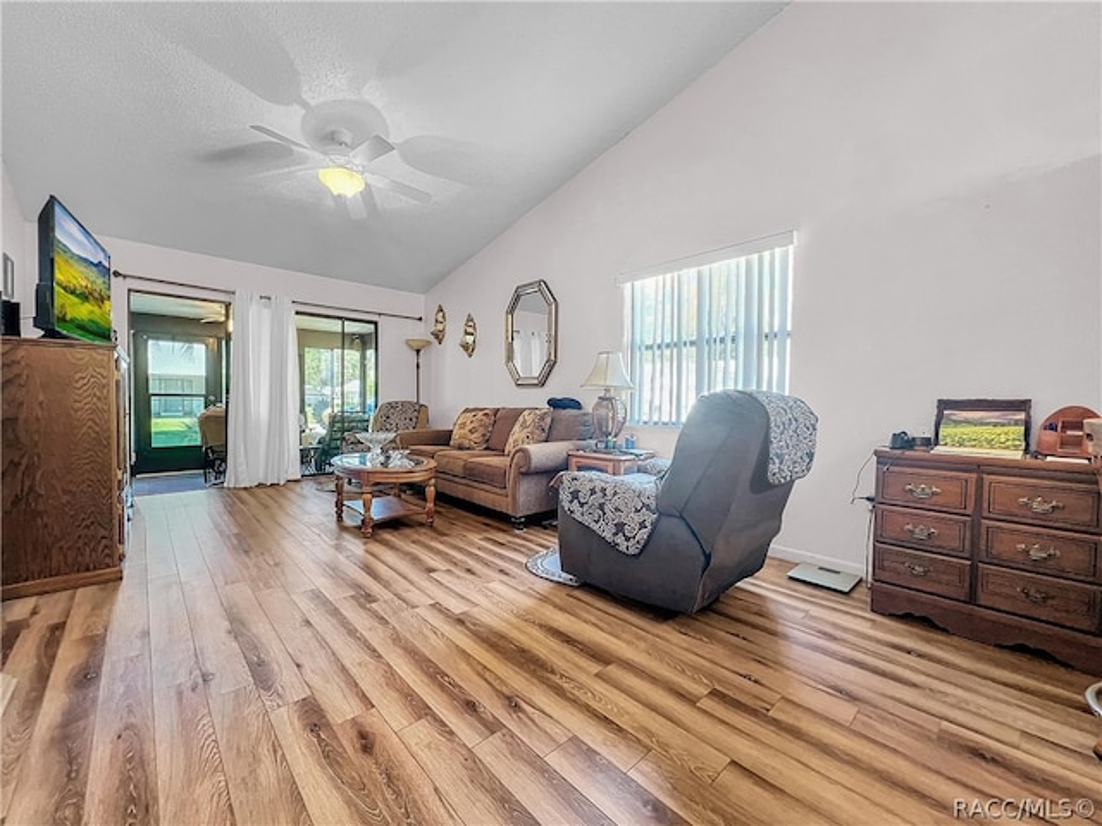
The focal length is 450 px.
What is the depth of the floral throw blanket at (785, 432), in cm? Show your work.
Endpoints: (770, 391), (794, 483)
Physical size ≈ 38.2 cm
Apparent size = √((794 − 770)² + (483 − 391)²) = 95 px
Distance from the camera = focal length × physical size ÷ apparent size = 450 × 38.2 ÷ 95 = 180.9 cm
